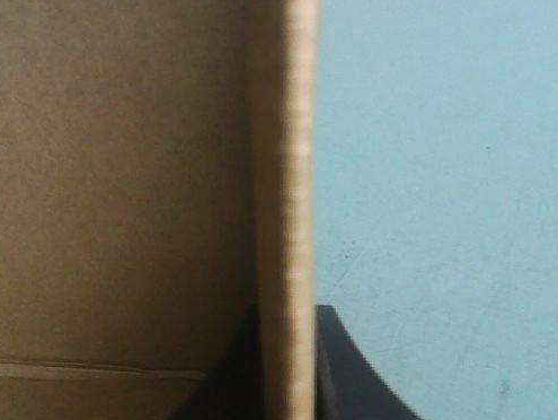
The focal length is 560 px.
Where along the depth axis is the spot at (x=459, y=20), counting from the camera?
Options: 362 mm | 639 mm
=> 362 mm
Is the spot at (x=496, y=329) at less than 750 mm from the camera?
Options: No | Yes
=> Yes
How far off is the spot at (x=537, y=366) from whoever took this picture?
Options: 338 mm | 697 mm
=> 338 mm
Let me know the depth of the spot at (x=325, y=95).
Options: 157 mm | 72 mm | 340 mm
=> 340 mm
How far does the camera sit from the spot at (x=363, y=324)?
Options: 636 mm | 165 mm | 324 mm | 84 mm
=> 324 mm
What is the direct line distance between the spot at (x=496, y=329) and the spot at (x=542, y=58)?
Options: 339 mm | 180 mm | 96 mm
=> 180 mm
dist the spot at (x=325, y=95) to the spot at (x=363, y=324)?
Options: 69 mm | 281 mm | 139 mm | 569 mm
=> 139 mm
